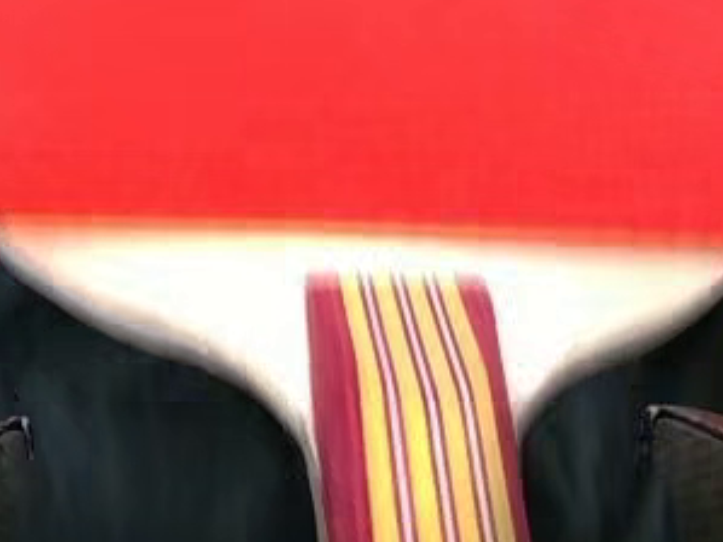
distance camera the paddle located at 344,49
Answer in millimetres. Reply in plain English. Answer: From the lens, the paddle located at 344,49 is about 157 millimetres away.
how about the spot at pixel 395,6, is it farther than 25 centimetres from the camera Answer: no
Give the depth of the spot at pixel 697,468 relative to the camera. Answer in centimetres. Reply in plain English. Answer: From the lens, the spot at pixel 697,468 is about 9.9 centimetres away.
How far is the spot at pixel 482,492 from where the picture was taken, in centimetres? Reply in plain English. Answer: Measured from the camera, the spot at pixel 482,492 is 12.3 centimetres away.
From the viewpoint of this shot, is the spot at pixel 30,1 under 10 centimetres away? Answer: no
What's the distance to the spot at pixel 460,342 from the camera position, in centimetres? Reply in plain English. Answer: The spot at pixel 460,342 sits 12.8 centimetres from the camera.
